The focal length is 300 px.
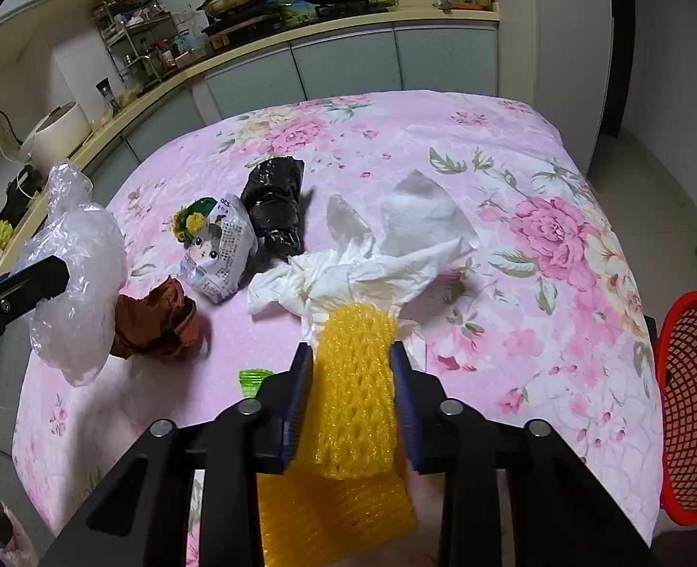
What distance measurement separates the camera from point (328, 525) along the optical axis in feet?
0.273

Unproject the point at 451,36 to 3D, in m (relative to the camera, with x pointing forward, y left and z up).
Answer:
(0.711, -0.354, 0.851)

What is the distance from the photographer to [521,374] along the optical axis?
0.425 ft

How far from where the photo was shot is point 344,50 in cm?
79.5

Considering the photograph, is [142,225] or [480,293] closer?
[480,293]

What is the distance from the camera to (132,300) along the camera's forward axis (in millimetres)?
160

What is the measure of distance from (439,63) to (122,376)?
118.1cm

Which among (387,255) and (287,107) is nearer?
(387,255)

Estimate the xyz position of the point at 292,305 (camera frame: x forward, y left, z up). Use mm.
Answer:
(166, 32, -13)

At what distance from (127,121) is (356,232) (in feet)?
2.921

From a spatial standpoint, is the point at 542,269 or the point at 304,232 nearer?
the point at 542,269

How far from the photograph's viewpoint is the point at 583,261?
0.152 m

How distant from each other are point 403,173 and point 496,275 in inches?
4.84

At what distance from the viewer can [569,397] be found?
0.113 meters

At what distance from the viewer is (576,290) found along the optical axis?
14.4 cm

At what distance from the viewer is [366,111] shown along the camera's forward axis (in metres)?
0.319

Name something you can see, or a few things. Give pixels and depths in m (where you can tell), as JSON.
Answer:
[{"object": "cat-printed packet", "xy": [219, 253], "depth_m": 0.187}, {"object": "brown rag", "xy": [161, 320], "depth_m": 0.165}, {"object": "green scrap", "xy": [255, 378]}, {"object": "black bag", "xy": [276, 204], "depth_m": 0.202}, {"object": "yellow foam net", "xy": [354, 388]}]

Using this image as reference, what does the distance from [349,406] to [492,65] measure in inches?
47.65
